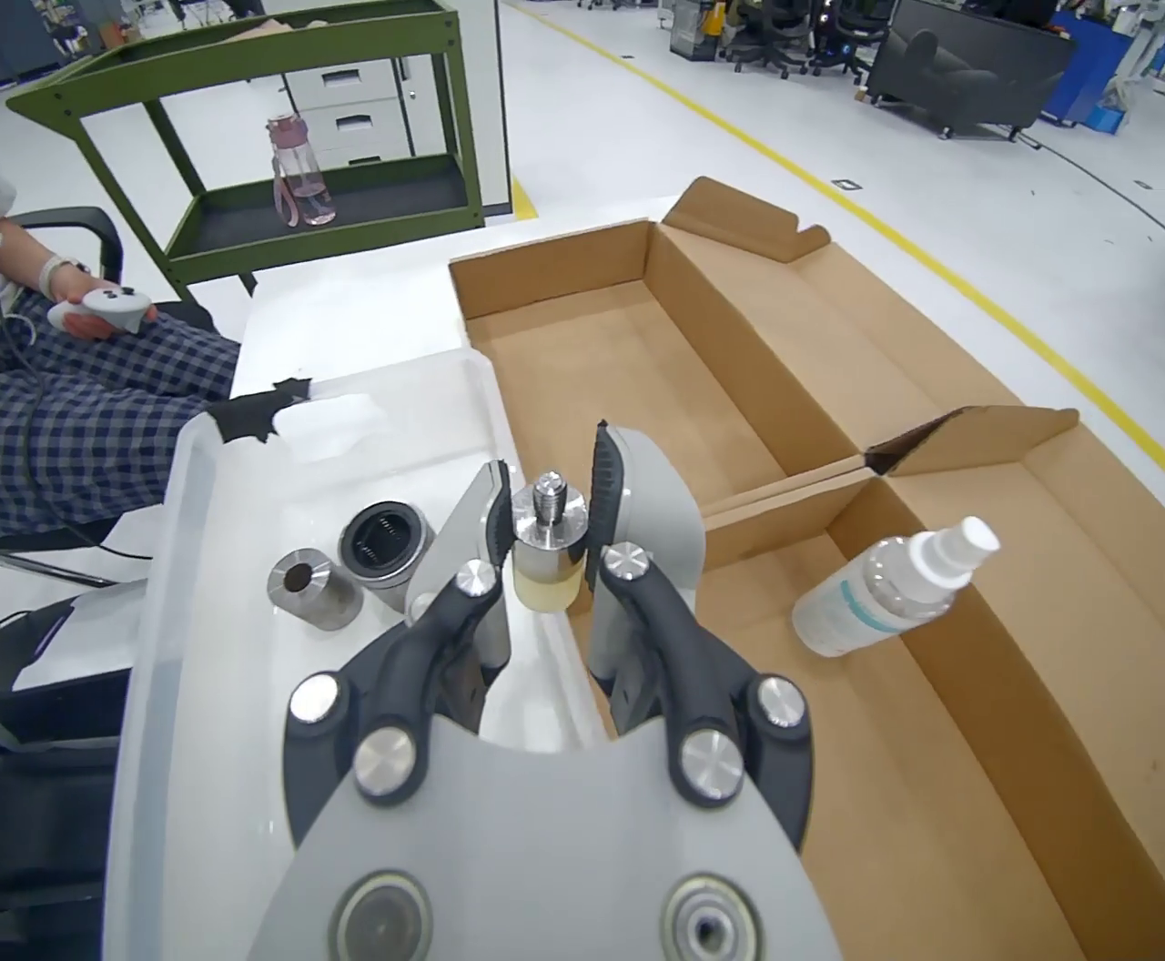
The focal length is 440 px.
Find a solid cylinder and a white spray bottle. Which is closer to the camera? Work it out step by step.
Solid cylinder: pixel (309, 590), depth ≈ 25.3 cm
White spray bottle: pixel (887, 586), depth ≈ 18.6 cm
Compare the depths: 18.6 < 25.3
Closer to the camera: white spray bottle
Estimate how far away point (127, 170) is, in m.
2.38
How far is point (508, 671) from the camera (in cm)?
27.0
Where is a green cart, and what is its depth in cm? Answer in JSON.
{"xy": [328, 58], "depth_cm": 65.2}
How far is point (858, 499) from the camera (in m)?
0.27
